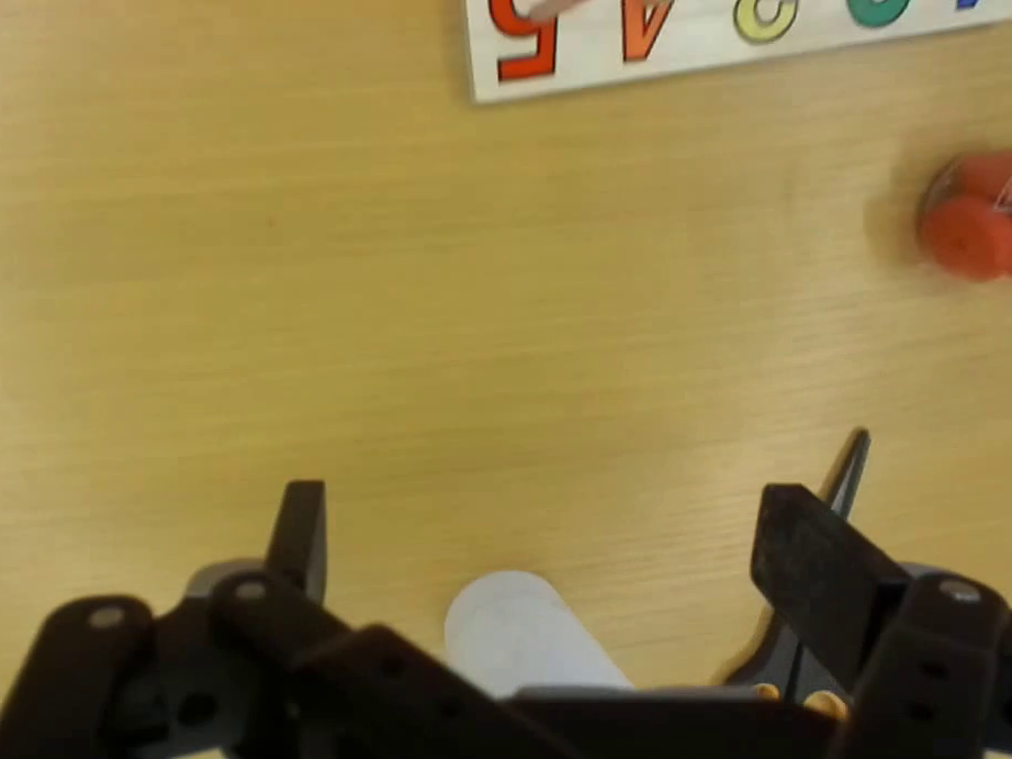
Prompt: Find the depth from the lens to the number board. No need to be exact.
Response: 30 cm

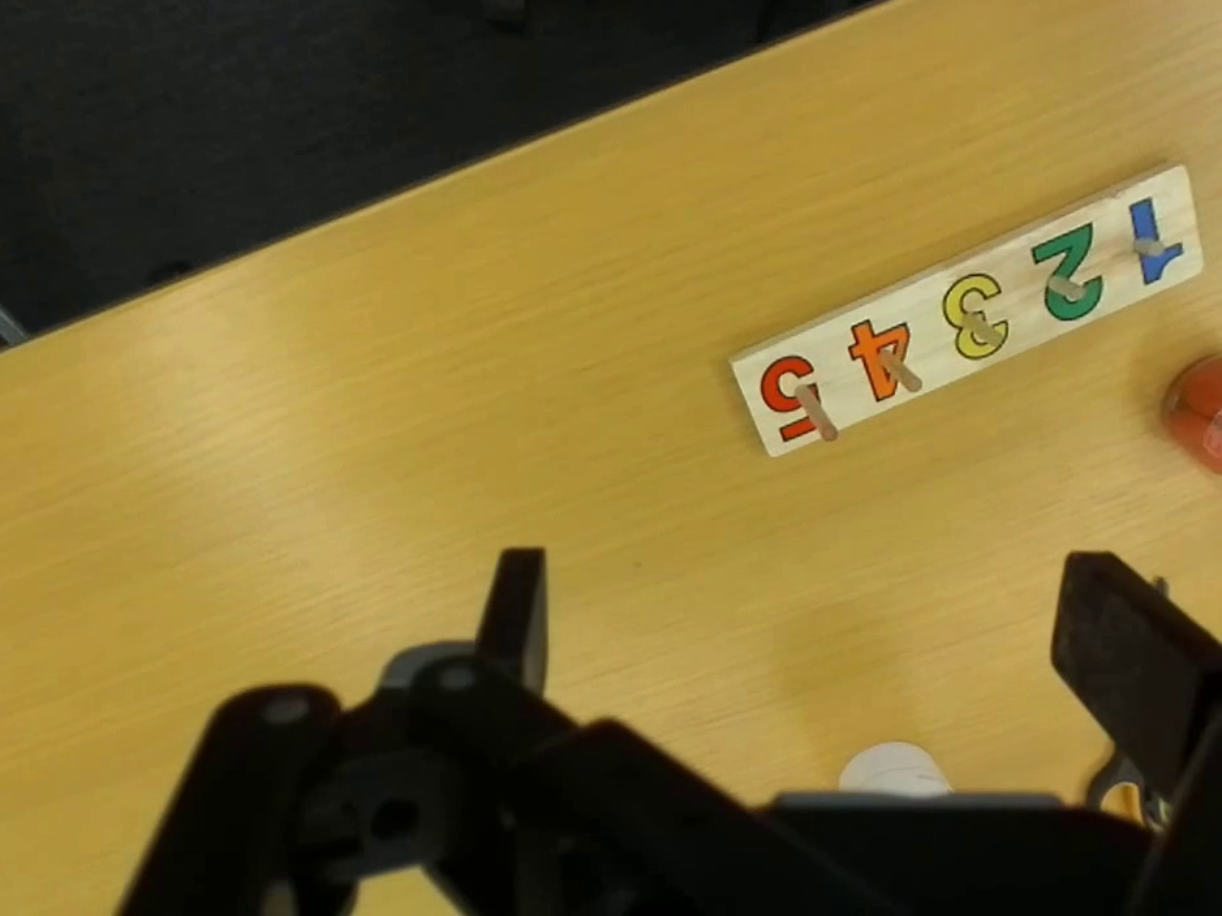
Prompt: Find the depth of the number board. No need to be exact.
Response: 43 cm

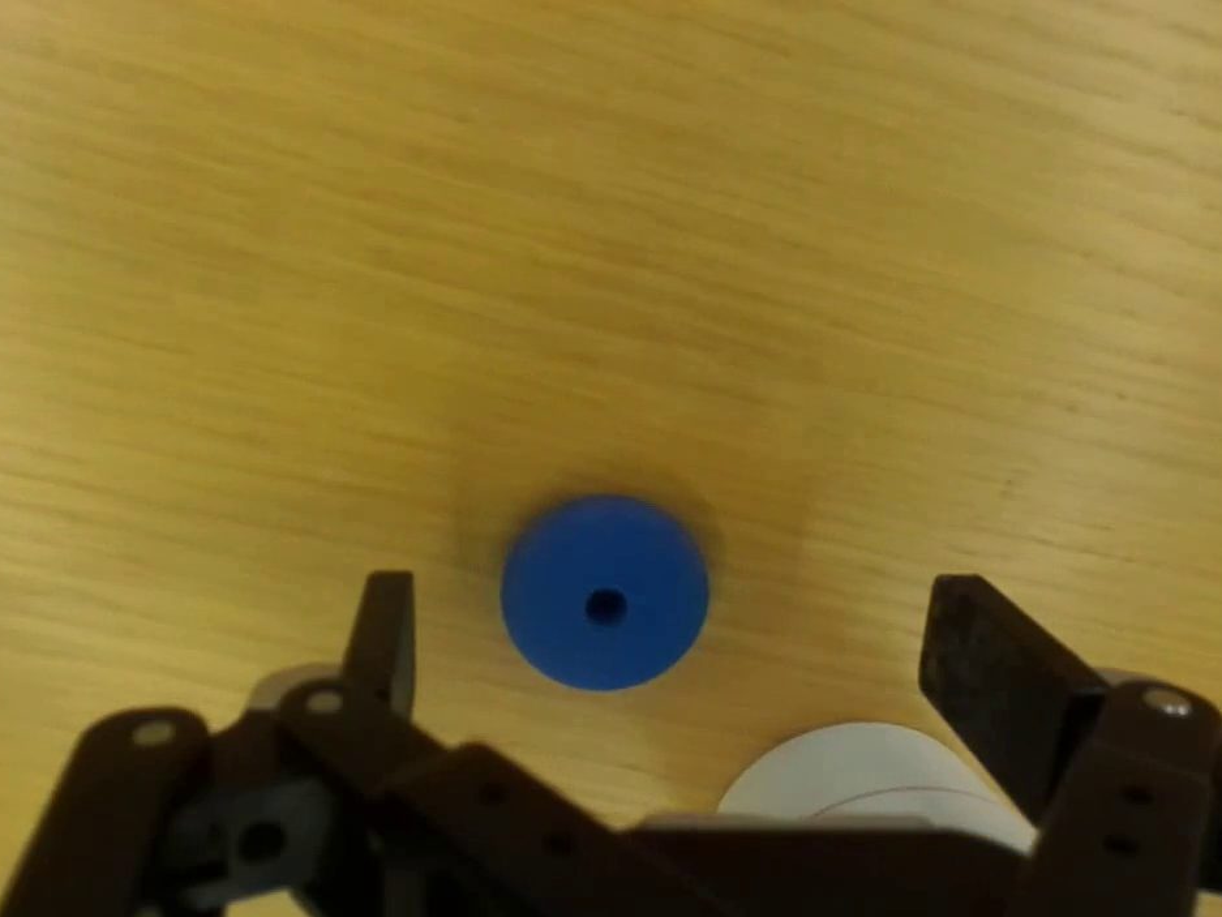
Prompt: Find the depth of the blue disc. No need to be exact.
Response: 17 cm

